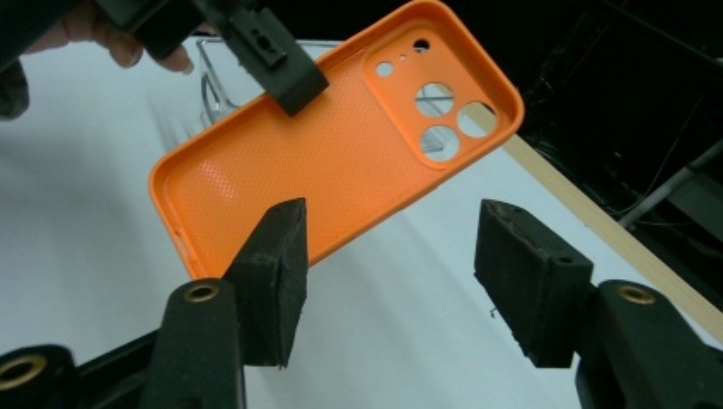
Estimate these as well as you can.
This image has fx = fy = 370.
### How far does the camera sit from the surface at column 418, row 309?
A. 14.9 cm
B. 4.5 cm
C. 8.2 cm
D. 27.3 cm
D. 27.3 cm

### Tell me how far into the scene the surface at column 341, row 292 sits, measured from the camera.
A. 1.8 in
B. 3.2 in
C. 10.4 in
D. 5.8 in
C. 10.4 in

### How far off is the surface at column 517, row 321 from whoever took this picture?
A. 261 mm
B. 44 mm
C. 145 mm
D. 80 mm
D. 80 mm

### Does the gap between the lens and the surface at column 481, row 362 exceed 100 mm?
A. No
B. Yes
B. Yes

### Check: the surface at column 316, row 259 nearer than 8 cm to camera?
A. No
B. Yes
A. No

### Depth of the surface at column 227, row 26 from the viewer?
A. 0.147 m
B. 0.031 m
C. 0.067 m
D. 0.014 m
A. 0.147 m

